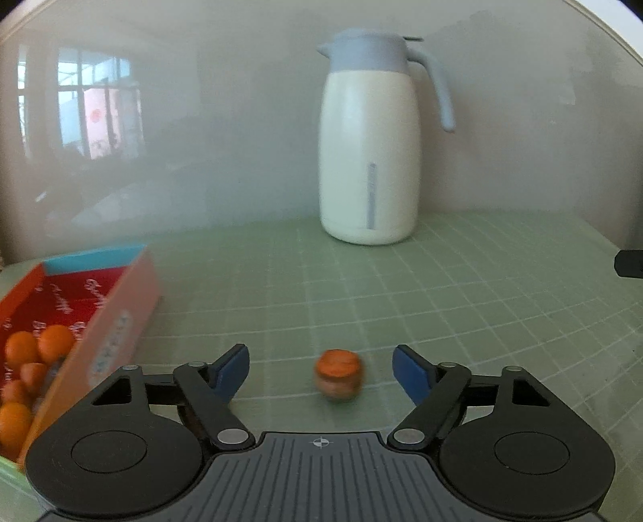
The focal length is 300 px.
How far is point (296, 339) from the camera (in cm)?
23.3
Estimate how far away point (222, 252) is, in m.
0.37
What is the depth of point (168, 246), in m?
0.40
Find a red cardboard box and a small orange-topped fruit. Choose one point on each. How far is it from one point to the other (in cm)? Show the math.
Red cardboard box: pixel (116, 321), depth ≈ 18.8 cm
Small orange-topped fruit: pixel (339, 375), depth ≈ 17.0 cm
Gap across the image ≈ 16.7 cm
Depth gap = 18.8 − 17.0 = 1.8 cm
Total distance = √(gap across the image² + depth gap²) = √(16.7² + 1.8²) = 16.8 cm
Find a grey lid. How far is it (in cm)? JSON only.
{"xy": [369, 52], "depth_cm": 26.4}
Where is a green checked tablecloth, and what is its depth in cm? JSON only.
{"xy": [462, 305], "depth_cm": 25.9}
